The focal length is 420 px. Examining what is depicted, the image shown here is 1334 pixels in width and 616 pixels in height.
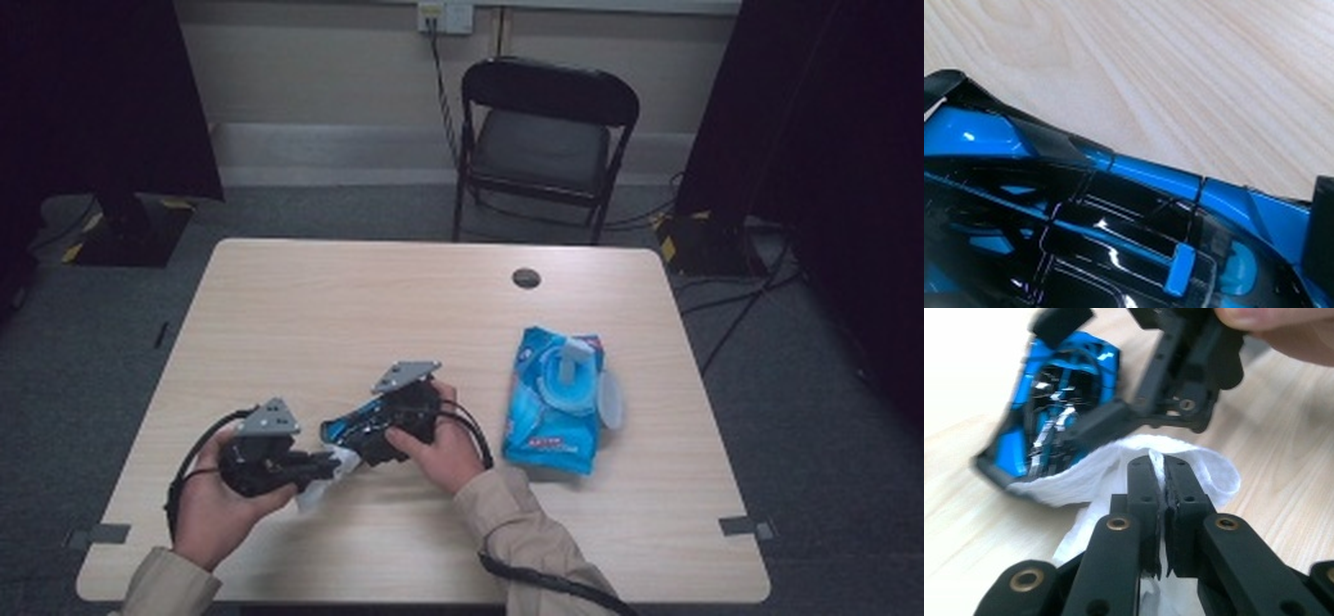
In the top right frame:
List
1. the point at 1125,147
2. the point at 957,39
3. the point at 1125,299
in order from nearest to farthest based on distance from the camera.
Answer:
the point at 1125,299 < the point at 1125,147 < the point at 957,39

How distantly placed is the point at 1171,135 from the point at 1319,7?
99 mm

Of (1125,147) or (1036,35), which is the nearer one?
(1125,147)

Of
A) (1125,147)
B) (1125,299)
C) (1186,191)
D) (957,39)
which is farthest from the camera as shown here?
(957,39)

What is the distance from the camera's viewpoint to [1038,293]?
0.275 ft

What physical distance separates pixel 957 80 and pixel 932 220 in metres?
0.042

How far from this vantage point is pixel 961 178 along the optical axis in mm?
100

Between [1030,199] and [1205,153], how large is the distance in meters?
0.072

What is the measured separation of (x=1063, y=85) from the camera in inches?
6.35

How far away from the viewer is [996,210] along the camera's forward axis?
3.68 inches

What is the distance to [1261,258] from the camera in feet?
0.328

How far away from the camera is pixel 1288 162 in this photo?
14.6cm

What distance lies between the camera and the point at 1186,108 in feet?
0.517

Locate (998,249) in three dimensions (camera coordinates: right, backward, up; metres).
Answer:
(-0.029, -0.089, -0.021)

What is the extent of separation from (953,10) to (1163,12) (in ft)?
0.312

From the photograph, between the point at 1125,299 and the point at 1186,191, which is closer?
the point at 1125,299

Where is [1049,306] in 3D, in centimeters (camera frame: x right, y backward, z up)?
(-1.6, -8.3, -3.1)

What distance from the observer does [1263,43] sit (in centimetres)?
18.0

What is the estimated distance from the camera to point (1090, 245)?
0.086 m

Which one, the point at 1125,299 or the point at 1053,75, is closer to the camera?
the point at 1125,299

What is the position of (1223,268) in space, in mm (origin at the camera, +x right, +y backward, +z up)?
(21, -95, -26)

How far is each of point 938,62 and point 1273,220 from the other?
0.139 m

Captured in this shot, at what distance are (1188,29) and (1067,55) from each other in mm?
53
